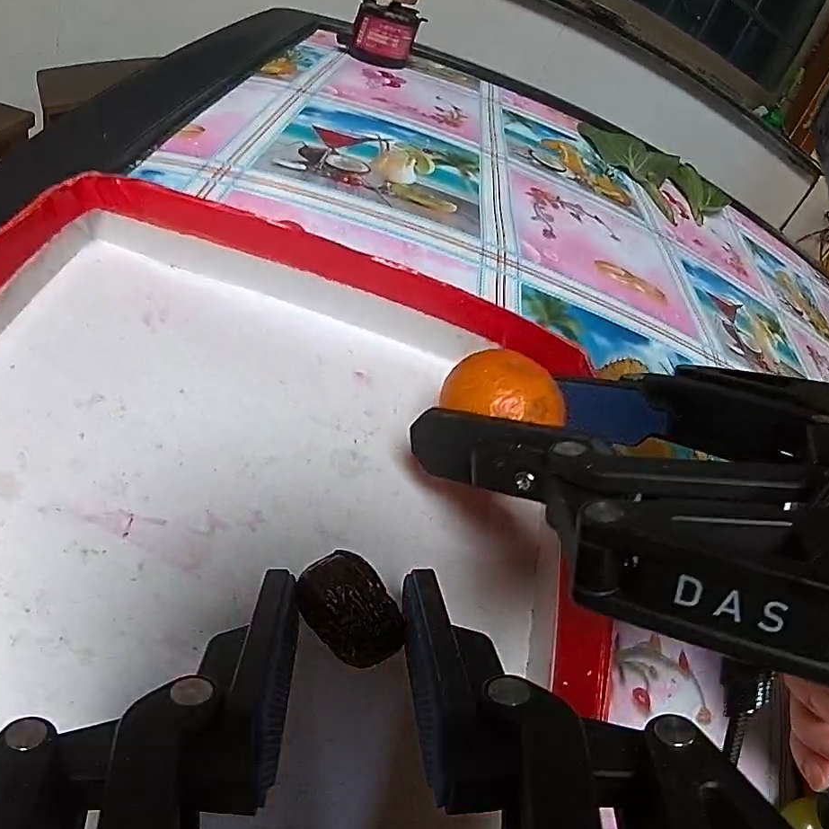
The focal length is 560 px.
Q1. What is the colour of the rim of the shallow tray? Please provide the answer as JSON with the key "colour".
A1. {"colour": "red"}

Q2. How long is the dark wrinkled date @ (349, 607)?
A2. 27 mm.

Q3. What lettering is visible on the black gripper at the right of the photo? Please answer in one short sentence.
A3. The gripper bears the letters "DAS" in a pale colour.

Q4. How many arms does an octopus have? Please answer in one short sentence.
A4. An octopus has eight arms.

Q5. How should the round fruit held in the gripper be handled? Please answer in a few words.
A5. Grip gently to avoid bruising.

